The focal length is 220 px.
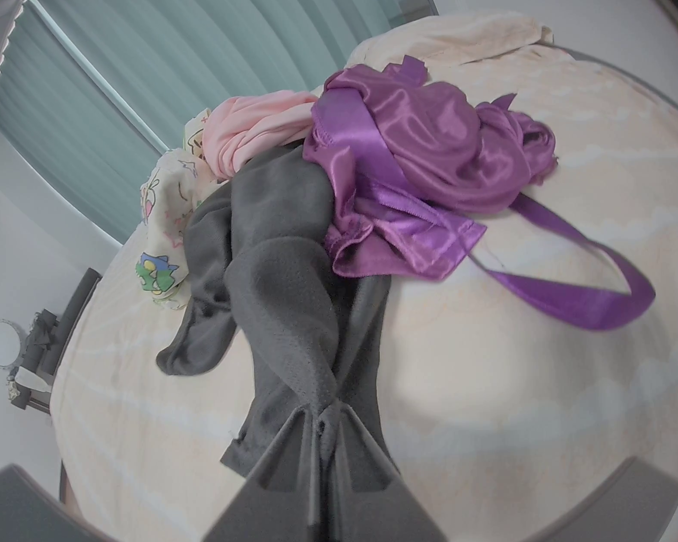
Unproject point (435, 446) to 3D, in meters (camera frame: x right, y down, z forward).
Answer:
(0.039, 0.067, 0.069)

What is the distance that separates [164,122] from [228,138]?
167.3 cm

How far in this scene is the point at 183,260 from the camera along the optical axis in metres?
0.184

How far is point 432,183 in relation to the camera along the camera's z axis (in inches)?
4.44

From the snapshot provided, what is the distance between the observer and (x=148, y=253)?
0.164 m

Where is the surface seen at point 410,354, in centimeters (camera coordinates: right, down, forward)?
(3.3, 3.7, 9.6)

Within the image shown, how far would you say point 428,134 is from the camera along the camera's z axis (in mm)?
113

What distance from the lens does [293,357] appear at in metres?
0.080

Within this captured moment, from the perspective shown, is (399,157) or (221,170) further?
(221,170)

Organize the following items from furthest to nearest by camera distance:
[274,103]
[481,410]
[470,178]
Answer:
[274,103] → [470,178] → [481,410]

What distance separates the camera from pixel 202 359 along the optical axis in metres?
0.142

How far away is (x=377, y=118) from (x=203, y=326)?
0.202m

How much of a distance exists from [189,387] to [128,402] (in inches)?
5.40

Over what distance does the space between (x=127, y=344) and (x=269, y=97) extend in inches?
15.10

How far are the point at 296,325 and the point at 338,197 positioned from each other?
0.075 meters

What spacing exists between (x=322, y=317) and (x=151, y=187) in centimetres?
20.1

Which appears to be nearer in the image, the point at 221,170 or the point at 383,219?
the point at 383,219

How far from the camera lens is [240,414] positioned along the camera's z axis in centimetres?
10.9

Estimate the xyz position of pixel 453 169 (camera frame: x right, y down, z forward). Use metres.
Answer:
(0.061, -0.054, 0.109)

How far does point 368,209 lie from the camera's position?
13.3 cm

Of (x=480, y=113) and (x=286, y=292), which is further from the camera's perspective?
(x=480, y=113)

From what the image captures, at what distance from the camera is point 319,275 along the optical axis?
0.329ft

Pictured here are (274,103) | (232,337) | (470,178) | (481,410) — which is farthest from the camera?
(274,103)
